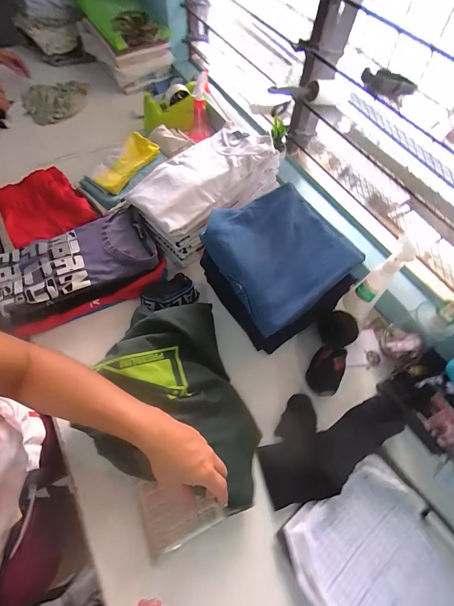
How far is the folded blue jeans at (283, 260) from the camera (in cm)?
55.8
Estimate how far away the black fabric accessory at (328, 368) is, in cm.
55.3
